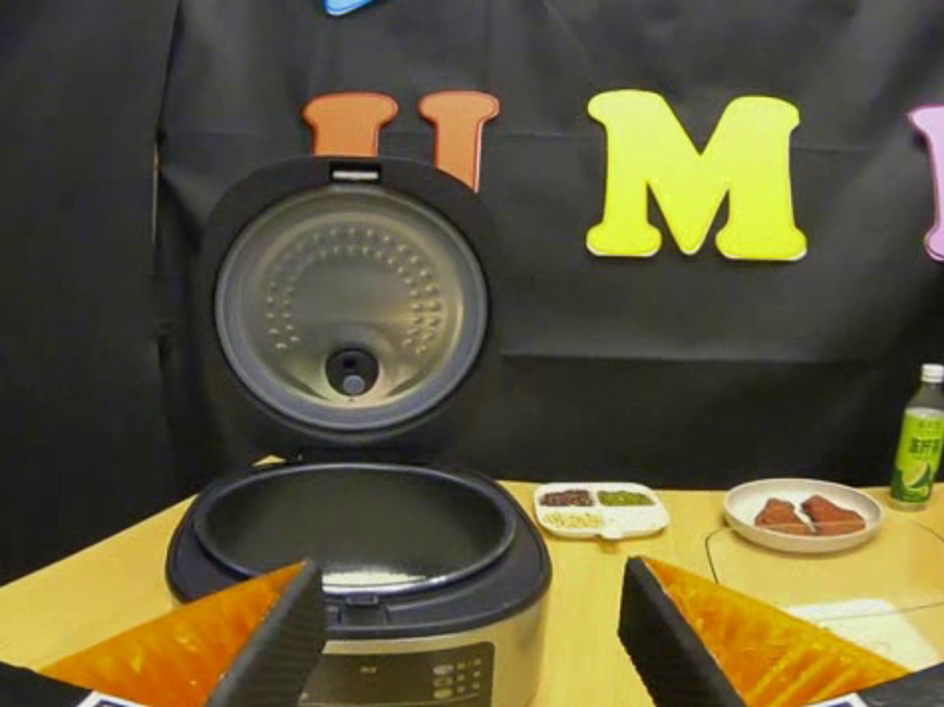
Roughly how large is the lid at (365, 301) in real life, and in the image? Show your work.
Real size ≈ 19.2 cm
Endpoints: (207, 301), (489, 301)
Size in the image = 489 - 207 = 282 px
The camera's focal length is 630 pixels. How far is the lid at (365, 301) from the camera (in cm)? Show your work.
Distance = focal length * real size / size in the image = 630 * 19.2 / 282 = 42.9 cm
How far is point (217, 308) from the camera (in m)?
0.40
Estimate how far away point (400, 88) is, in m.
0.97
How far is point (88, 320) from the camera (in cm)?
83.5
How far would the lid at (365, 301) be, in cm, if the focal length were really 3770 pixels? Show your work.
Distance = focal length * real size / size in the image = 3770 * 19.2 / 282 = 256.7 cm
